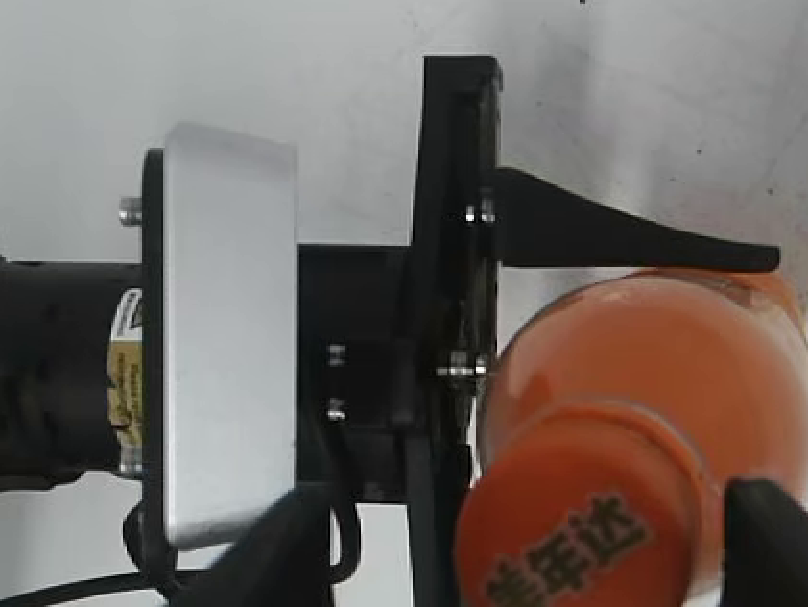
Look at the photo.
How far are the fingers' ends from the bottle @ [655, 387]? 4.0 cm
